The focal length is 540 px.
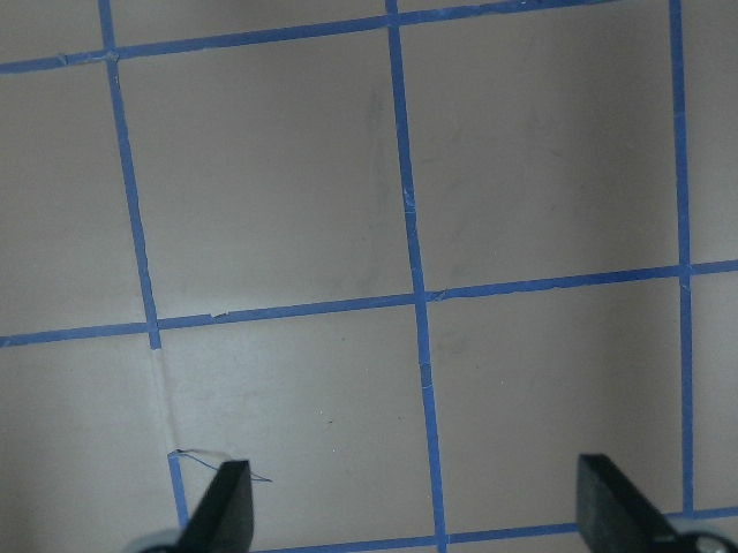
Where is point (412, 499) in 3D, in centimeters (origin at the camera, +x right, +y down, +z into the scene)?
(3.9, 21.4, 51.4)

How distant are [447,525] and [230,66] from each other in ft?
1.534

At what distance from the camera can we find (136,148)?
0.469 m

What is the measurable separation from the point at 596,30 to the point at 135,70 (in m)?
0.393

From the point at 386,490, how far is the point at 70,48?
48.7cm

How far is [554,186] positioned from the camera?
1.541ft

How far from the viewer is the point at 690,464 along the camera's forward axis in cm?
50.5

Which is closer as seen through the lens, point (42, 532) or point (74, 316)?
point (74, 316)

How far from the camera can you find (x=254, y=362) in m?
0.496

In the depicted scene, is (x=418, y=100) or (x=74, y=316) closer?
(x=418, y=100)

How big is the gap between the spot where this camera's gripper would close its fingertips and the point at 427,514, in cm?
39.7

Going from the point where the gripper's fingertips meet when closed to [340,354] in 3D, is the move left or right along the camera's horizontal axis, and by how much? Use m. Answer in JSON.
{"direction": "left", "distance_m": 0.040}

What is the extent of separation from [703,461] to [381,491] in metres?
0.307

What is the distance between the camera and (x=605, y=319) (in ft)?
1.596

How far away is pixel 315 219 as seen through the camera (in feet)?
1.562

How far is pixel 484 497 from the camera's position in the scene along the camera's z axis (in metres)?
0.513

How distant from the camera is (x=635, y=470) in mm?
507

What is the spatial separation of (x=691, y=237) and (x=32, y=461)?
0.646 m

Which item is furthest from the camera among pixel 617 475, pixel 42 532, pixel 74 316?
pixel 42 532

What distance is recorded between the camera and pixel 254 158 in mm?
469

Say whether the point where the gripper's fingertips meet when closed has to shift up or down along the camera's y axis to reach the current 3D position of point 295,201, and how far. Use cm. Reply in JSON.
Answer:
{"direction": "up", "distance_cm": 12.4}

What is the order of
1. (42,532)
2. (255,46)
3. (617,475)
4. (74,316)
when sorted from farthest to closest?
(42,532) > (74,316) > (255,46) > (617,475)

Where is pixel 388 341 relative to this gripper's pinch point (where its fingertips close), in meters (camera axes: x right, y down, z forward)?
(0.003, 0.002, 0.331)

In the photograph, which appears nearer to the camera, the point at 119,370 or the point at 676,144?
the point at 676,144

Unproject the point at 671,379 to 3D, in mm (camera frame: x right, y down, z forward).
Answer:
(277, 95, 494)

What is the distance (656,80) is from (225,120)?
1.217 ft

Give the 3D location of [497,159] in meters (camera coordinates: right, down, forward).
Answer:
(0.110, -0.102, 0.467)
